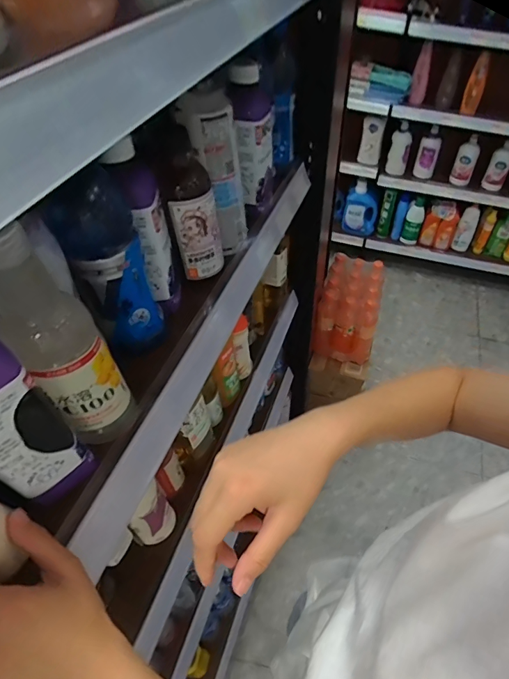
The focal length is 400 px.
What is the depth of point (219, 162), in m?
0.464
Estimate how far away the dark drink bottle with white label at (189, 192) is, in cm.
46.2
